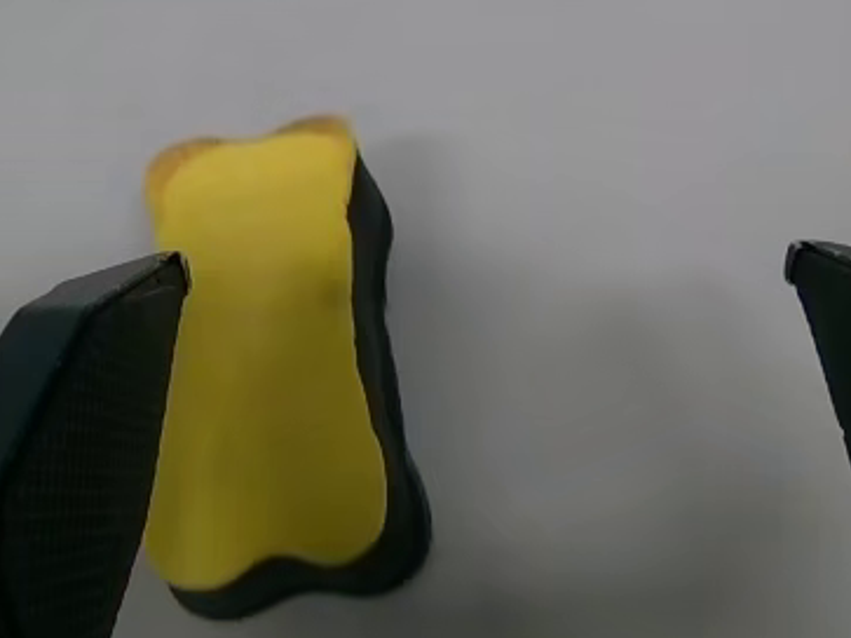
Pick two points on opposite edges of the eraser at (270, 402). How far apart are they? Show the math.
Real span ~ 6.8 cm
Opposite edges: (235, 140), (296, 593)
Span in pixels = sqrt((296 - 235)**2 + (593 - 140)**2) = 457 px
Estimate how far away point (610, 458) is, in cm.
12.7
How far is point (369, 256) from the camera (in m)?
0.14
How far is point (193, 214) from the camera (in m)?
0.14
